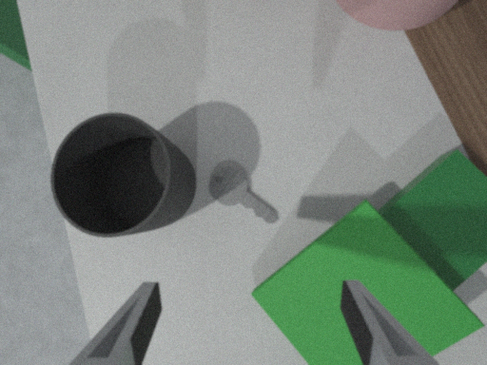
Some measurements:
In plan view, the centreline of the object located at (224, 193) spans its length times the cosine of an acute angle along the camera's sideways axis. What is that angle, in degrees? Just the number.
37
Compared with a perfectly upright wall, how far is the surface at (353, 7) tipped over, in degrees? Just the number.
4
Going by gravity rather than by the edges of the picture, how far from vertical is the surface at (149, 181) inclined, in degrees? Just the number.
90
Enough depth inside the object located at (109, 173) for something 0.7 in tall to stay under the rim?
yes
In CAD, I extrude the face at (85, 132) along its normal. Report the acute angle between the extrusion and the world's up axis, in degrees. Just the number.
90
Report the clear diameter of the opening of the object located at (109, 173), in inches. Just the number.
1.9
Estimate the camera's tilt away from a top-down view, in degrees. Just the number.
9
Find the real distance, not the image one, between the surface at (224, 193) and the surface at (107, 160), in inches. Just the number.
2.5
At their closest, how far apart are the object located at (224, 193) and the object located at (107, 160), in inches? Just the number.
0.3
